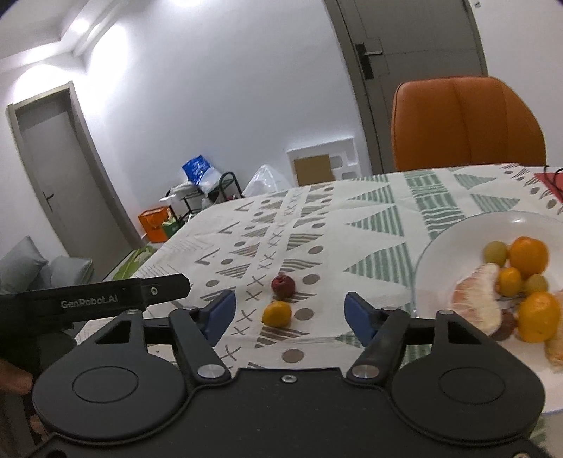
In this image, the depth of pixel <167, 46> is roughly 5 feet.
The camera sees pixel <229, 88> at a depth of 5 feet.
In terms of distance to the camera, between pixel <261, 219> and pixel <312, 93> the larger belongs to pixel <312, 93>.
